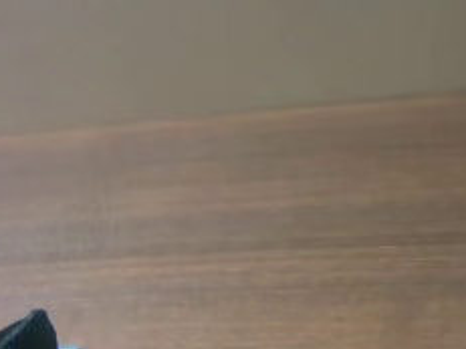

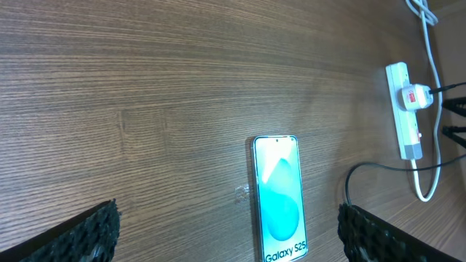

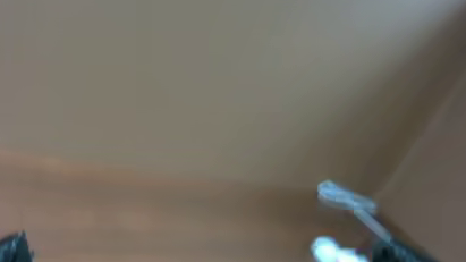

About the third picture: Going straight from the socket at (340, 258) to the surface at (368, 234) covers 0.275 metres.
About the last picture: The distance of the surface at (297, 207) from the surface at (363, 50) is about 0.396 metres.
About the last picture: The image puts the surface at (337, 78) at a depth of 0.852 metres.
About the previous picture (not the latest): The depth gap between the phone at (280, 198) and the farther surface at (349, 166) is 0.103 metres.
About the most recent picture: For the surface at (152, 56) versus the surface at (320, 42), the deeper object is the surface at (320, 42).
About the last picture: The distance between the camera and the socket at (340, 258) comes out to 0.709 metres.
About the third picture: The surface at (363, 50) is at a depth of 0.839 metres.
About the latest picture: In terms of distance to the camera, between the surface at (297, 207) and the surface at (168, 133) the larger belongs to the surface at (297, 207).
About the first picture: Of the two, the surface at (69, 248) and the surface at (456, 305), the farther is the surface at (69, 248).
